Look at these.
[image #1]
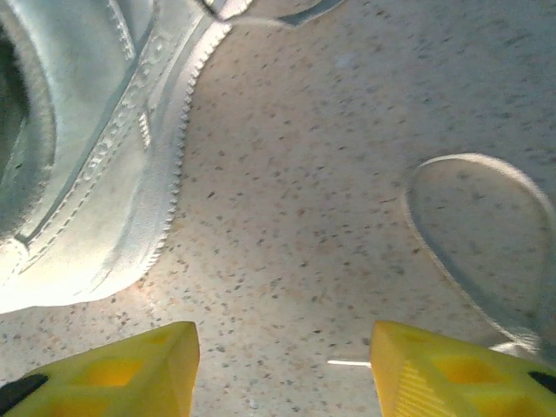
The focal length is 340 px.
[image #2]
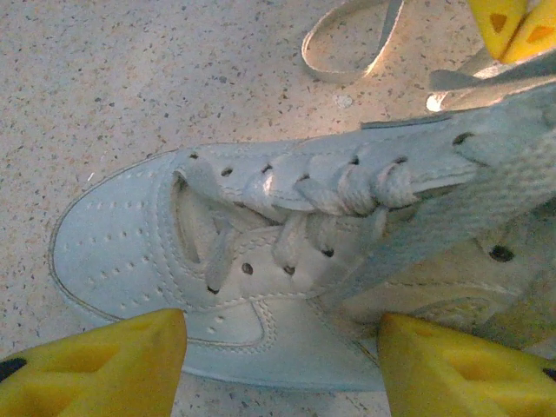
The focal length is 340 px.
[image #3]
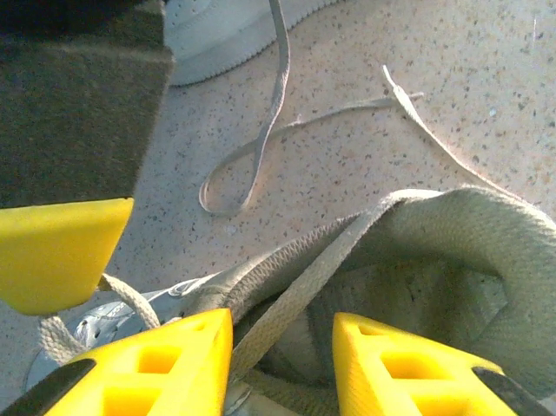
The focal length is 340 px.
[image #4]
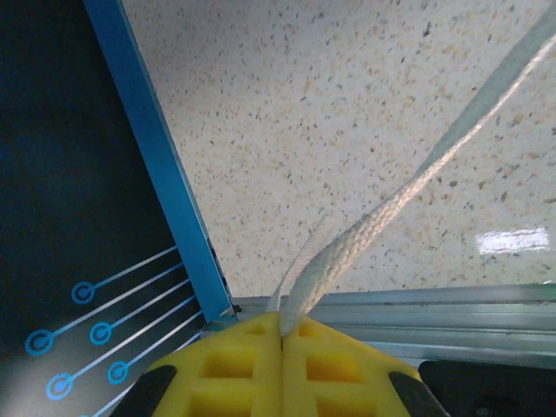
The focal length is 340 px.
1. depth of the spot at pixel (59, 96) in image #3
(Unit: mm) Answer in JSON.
{"estimate_mm": 62}
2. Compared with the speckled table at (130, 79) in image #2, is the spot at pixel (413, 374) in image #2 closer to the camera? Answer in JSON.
{"estimate": true}
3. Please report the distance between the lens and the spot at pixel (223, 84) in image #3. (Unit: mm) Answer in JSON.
{"estimate_mm": 279}
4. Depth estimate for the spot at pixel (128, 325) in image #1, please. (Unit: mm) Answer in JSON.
{"estimate_mm": 175}
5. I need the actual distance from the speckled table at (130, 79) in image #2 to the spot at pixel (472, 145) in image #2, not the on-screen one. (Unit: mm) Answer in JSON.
{"estimate_mm": 208}
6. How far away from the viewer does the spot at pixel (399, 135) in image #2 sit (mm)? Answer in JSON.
{"estimate_mm": 78}
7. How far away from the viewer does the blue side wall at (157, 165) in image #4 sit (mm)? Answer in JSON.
{"estimate_mm": 324}
